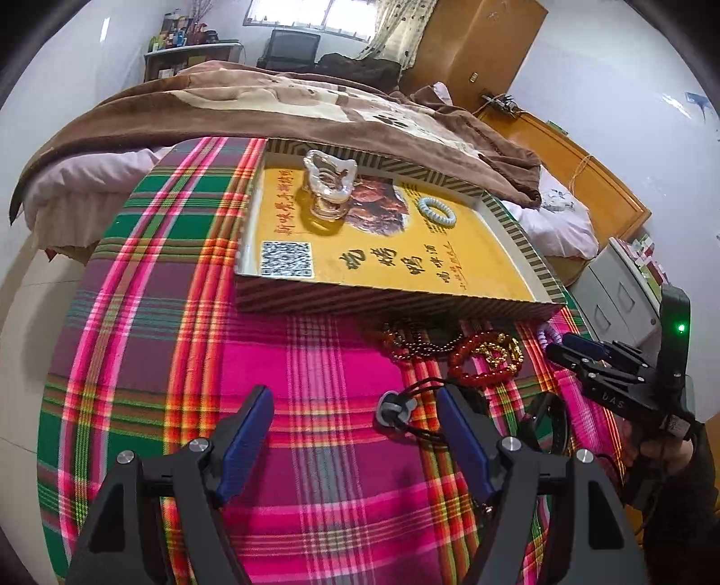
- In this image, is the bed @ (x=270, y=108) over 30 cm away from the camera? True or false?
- True.
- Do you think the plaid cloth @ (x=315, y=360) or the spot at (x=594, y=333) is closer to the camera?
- The plaid cloth @ (x=315, y=360).
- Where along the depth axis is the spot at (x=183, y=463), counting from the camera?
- 6.2 cm.
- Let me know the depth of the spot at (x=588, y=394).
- 15.8 cm.
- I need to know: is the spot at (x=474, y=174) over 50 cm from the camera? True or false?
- True.
